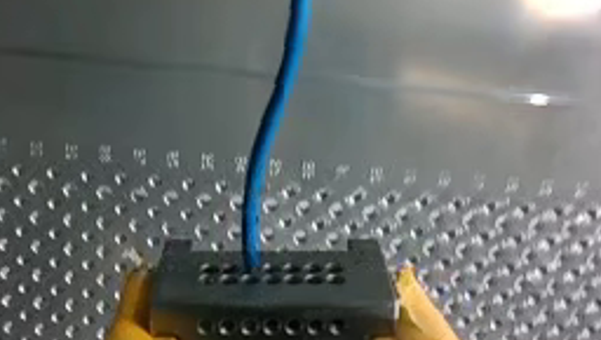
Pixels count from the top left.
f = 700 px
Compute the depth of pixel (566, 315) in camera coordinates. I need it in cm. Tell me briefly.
It's roughly 45.6 cm from the lens.

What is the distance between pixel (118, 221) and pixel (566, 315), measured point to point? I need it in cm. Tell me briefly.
Best guess: 28.7 cm.

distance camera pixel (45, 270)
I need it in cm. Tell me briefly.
About 43.1 cm.

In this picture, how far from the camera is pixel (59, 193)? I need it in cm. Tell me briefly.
Its depth is about 41.5 cm.

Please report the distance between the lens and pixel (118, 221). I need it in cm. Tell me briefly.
I'd estimate 42.2 cm.

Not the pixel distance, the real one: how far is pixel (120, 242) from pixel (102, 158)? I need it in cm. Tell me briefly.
Straight line: 5.5 cm.

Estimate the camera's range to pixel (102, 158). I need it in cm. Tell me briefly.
I'd estimate 40.9 cm.

